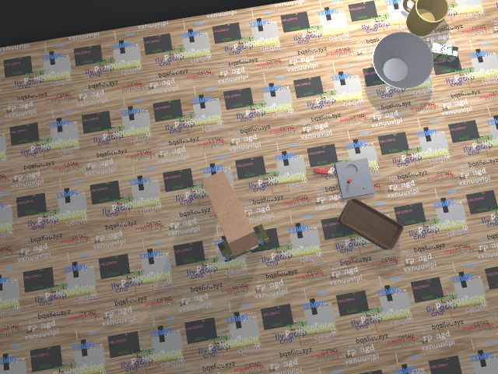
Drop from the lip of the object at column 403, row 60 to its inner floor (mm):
58 millimeters
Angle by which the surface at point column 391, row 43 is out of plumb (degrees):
36 degrees
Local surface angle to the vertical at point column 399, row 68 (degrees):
90 degrees
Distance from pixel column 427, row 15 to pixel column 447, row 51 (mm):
120 millimeters
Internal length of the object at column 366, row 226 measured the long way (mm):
137 millimeters
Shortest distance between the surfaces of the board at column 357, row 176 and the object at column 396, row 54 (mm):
182 millimeters
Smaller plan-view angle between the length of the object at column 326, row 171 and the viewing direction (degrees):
83 degrees
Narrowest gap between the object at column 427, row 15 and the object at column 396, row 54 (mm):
36 millimeters
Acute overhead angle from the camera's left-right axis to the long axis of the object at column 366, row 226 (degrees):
30 degrees
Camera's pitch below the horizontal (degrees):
81 degrees
